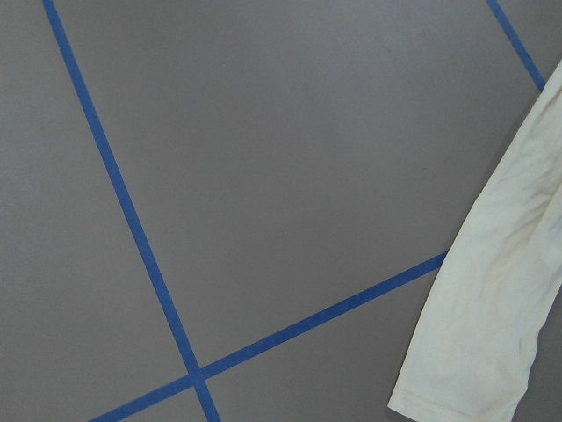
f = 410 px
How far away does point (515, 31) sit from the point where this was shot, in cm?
It's 39.8 cm away.
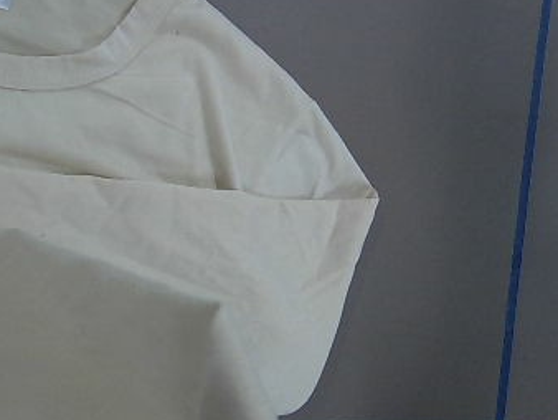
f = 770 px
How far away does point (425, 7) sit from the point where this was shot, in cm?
It's 55.5 cm away.
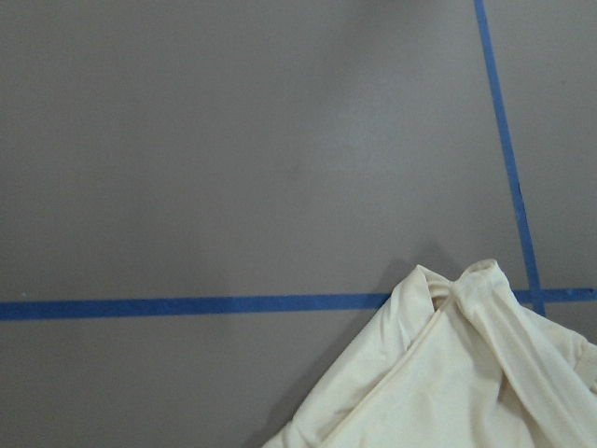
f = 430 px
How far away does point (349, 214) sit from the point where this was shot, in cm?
It's 29.0 cm away.
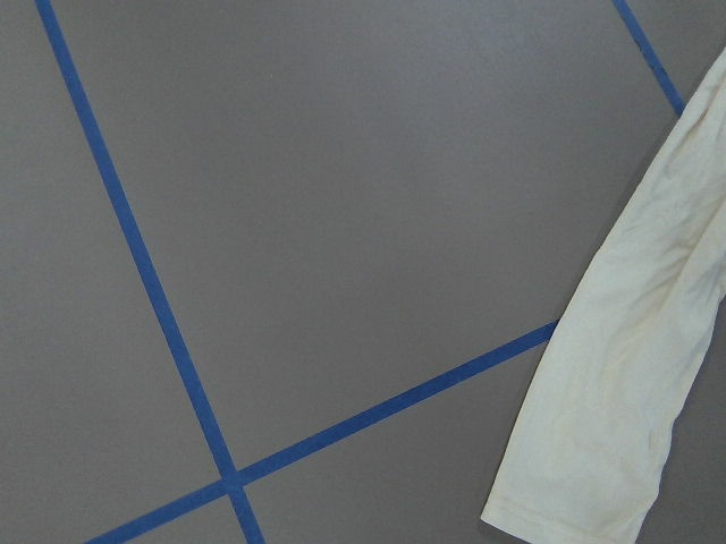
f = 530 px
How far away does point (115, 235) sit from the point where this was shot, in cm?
It's 35.0 cm away.
